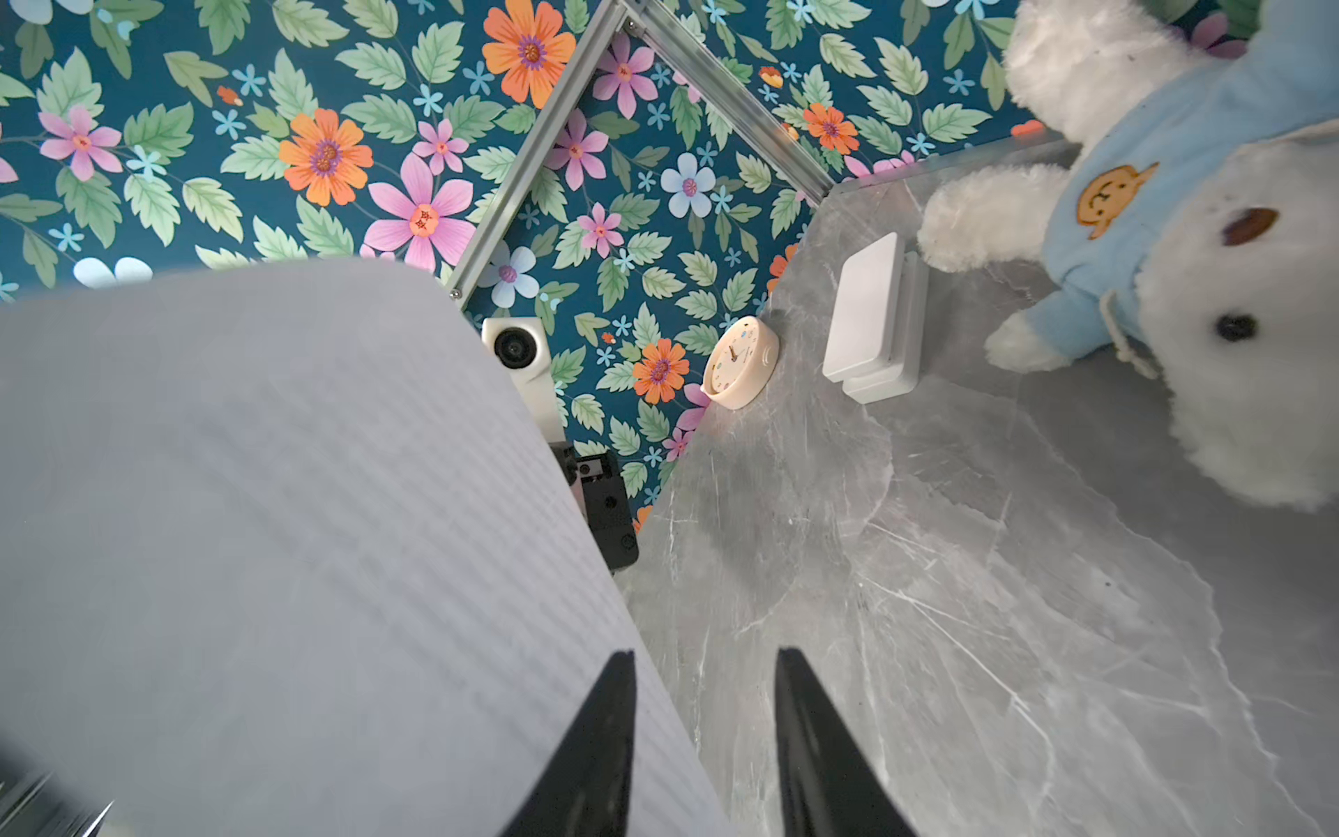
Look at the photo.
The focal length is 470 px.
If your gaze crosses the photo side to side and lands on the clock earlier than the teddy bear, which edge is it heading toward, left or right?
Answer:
Right.
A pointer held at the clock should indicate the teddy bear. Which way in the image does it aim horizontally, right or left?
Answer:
Right.
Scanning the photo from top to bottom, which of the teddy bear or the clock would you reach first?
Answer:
The teddy bear.
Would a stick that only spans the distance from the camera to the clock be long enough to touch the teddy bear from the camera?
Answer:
Yes.
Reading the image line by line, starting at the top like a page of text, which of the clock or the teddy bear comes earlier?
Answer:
The teddy bear.
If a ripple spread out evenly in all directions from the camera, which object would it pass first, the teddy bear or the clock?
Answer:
The teddy bear.
